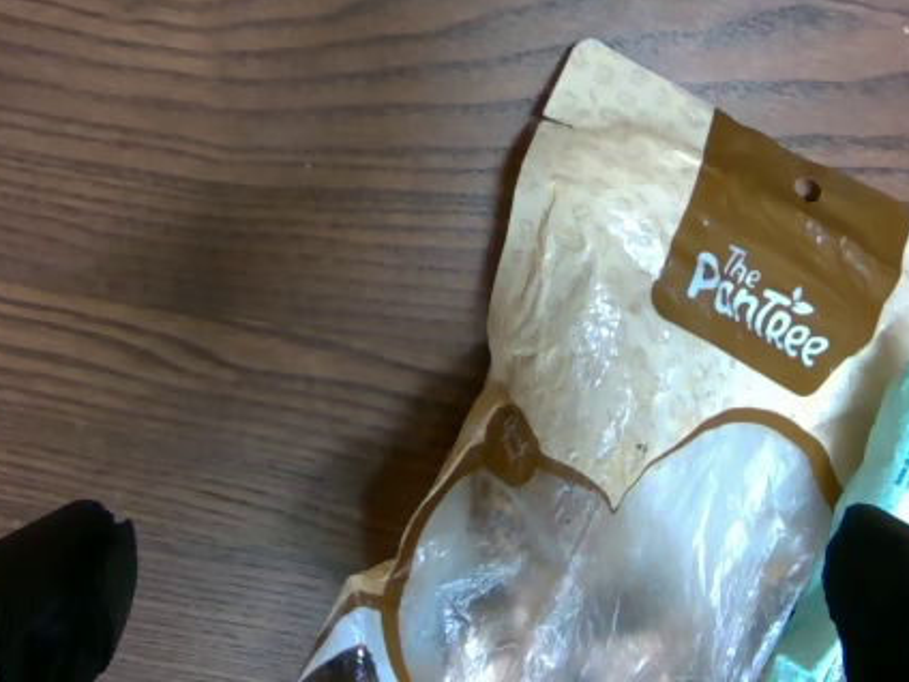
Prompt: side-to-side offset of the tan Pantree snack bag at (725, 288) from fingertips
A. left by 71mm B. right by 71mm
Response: B. right by 71mm

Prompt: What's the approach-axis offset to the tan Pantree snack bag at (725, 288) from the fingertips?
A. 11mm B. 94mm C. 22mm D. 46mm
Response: B. 94mm

